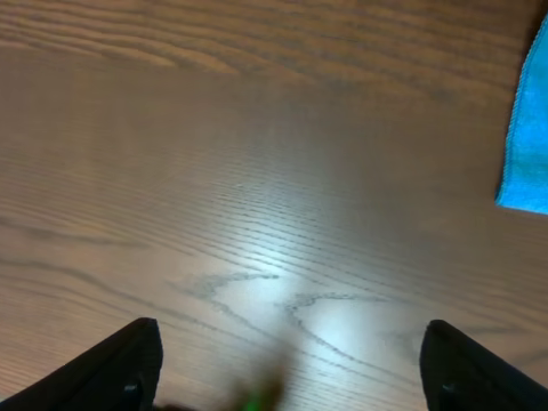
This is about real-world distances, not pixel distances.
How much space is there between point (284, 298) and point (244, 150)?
0.15 m

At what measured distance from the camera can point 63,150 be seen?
392 mm

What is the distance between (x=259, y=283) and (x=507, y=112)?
0.26 meters

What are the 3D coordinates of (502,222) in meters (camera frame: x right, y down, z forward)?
(0.190, 0.014, 0.300)

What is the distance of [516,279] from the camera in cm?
30.7

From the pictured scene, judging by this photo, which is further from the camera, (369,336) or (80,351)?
(80,351)

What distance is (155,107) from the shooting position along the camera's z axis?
35.5cm

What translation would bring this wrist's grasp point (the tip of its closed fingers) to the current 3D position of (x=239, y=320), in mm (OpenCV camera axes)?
(-38, 86, 292)

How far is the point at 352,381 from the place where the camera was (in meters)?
0.37

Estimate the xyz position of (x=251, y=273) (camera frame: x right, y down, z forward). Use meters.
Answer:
(-0.022, 0.068, 0.370)

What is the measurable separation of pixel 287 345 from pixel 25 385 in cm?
37.2

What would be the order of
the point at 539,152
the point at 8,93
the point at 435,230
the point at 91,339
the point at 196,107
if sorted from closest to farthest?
the point at 539,152
the point at 435,230
the point at 196,107
the point at 8,93
the point at 91,339

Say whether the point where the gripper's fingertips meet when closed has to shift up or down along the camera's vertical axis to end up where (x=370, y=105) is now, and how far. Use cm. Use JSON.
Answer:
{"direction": "up", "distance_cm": 11.7}

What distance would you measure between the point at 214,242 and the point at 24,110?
0.24 metres

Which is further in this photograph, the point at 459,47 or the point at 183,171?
the point at 183,171

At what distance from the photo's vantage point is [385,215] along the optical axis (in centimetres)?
32.4

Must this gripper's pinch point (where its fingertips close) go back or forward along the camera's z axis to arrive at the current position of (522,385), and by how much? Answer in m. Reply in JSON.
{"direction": "back", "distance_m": 0.035}

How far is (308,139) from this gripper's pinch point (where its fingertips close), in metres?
0.25

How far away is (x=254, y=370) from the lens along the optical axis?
39.7cm

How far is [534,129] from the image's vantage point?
27.5 centimetres

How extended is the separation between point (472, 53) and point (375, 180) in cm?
12.3

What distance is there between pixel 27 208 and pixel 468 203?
1.491 ft

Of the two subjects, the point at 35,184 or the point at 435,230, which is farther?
the point at 35,184

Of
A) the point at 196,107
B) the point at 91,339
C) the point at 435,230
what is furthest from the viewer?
the point at 91,339

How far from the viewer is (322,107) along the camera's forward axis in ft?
1.04

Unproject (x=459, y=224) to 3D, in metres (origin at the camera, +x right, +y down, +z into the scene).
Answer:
(0.158, 0.016, 0.309)

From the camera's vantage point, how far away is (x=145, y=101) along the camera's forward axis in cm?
35.6
